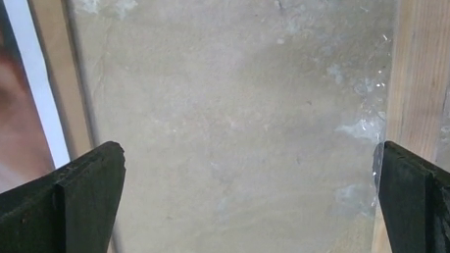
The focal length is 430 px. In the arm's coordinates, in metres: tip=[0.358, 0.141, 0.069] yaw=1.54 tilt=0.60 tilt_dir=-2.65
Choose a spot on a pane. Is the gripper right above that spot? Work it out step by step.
Pane: pixel (234, 30)
Where the gripper would land: (288, 96)
Offset right in the image ≈ -0.025 m
Offset up in the image ≈ 0.029 m
Image right, in the arm's axes = (cos(yaw), sin(yaw)) = (cos(1.54), sin(1.54)) = (0.031, 1.000)
Image up, in the arm's axes = (-sin(yaw), cos(yaw)) = (-1.000, 0.031)
Move = offset right * image right + offset up * image up = -0.025 * (0.031, 1.000) + 0.029 * (-1.000, 0.031) = (-0.030, -0.024) m
Goal = tip + move = (0.358, 0.141) + (-0.030, -0.024) = (0.328, 0.117) m
Length of the move = sqrt((-0.030)^2 + (-0.024)^2) = 0.038 m
Lined up (within 0.02 m)? 0.038 >= 0.02, so no
